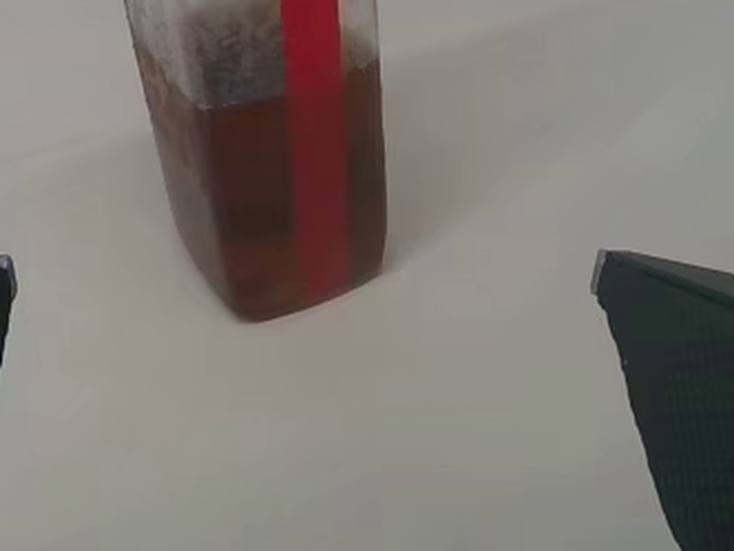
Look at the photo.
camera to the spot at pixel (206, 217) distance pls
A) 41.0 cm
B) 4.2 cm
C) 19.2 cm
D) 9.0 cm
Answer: C) 19.2 cm
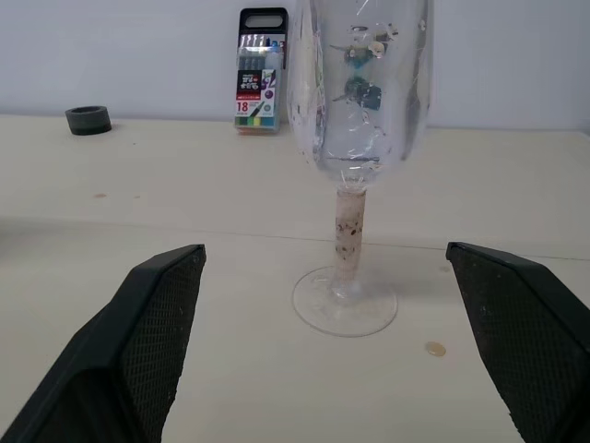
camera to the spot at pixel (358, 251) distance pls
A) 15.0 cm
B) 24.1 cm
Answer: B) 24.1 cm
